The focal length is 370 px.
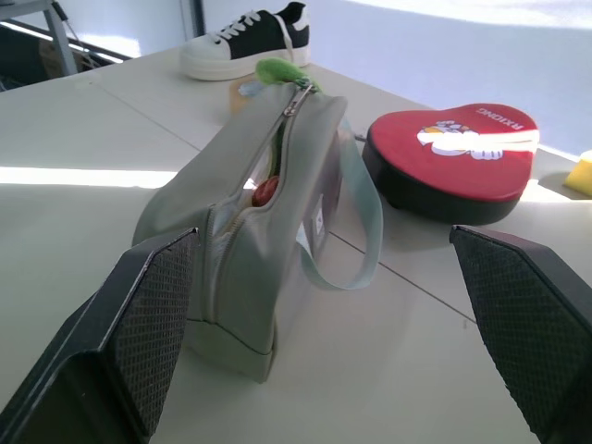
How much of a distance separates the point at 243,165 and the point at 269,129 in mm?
44

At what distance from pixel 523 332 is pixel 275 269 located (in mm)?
133

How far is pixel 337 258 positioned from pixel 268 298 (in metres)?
0.171

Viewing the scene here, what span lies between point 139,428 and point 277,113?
9.55 inches

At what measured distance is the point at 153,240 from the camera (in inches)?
3.42

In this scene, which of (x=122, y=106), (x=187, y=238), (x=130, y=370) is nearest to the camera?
(x=130, y=370)

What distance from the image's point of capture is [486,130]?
1.490 ft

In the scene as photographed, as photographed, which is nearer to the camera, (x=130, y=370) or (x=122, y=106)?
(x=130, y=370)

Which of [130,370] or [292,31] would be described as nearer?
[130,370]

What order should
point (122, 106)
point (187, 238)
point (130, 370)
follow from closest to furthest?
point (130, 370) → point (187, 238) → point (122, 106)

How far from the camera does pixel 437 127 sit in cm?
45.9

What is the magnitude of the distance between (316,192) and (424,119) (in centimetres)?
28.7

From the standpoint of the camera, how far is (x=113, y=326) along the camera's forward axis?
0.058 m

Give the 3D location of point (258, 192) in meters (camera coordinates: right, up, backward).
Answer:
(-0.020, 0.018, -0.231)

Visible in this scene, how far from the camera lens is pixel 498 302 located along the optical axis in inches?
3.17

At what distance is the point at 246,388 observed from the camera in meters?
0.251

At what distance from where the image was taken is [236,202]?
21.0 cm

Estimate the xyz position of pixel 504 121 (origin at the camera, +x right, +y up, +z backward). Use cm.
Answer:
(27.5, 12.9, -47.0)

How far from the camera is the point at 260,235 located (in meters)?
0.199

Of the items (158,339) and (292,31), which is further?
(292,31)

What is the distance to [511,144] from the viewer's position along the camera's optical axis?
436mm

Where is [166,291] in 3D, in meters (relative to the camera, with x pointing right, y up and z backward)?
(-0.026, -0.015, -0.078)

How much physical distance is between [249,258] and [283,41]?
61.4 cm
